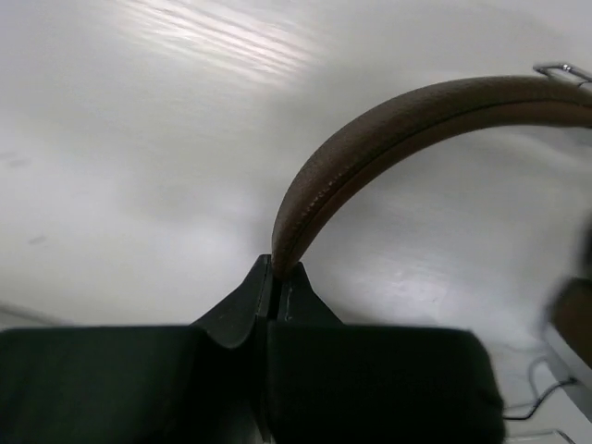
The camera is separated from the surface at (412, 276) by 181 mm.
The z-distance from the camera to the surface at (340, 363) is 32 mm.
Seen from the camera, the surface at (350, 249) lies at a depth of 177 mm.
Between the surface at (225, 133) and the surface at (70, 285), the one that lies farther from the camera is the surface at (70, 285).
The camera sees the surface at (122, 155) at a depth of 166 mm.
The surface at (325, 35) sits 146 mm from the camera.
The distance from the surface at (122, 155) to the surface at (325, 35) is 104 mm.
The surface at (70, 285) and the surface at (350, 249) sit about 147 mm from each other.
